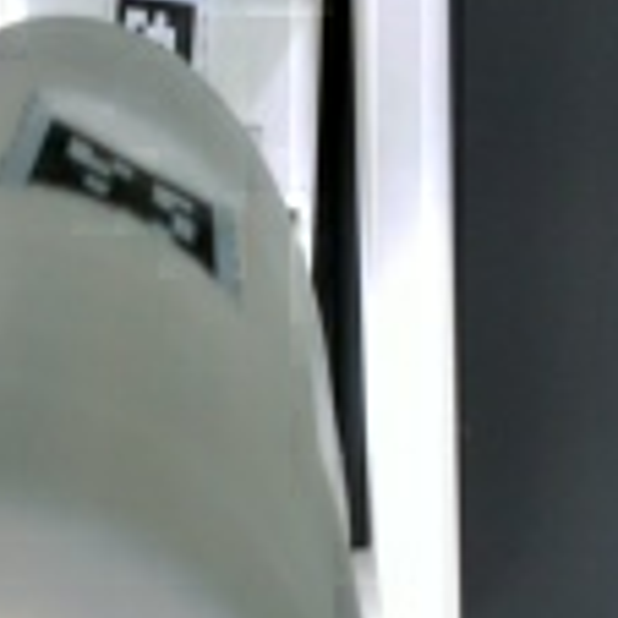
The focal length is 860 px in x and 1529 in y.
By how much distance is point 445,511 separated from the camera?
23.2 cm

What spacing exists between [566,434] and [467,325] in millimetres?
36

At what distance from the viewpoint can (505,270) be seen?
253mm

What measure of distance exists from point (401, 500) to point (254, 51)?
7.8 cm

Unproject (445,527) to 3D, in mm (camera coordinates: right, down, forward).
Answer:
(37, 33, 232)

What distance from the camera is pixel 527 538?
26.4cm

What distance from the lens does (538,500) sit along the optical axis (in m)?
0.263

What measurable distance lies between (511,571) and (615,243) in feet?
0.208

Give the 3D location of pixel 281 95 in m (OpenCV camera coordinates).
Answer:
(-0.007, -0.032, 0.230)

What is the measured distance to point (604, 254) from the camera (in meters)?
0.254

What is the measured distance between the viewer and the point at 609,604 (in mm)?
269

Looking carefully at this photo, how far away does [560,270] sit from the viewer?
25.4 cm

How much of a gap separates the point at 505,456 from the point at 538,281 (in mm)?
31

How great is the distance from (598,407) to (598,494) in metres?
0.016

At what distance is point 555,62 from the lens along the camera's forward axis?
0.246 m

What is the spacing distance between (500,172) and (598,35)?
3.5 cm

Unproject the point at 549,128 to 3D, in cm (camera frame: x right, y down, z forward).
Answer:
(6.9, -2.9, 24.8)

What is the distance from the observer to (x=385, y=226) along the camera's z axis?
0.219 meters
